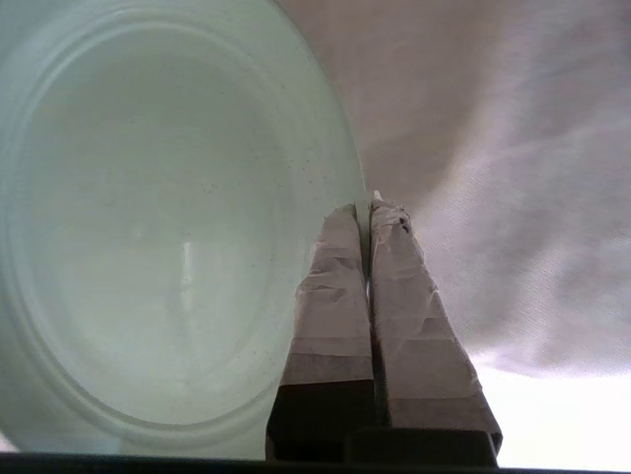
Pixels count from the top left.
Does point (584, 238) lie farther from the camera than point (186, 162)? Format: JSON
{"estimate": false}
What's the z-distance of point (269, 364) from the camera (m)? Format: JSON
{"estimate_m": 0.170}
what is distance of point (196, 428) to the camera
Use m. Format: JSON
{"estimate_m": 0.183}
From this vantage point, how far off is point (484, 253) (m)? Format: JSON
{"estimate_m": 0.160}
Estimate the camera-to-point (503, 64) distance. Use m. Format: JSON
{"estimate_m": 0.152}
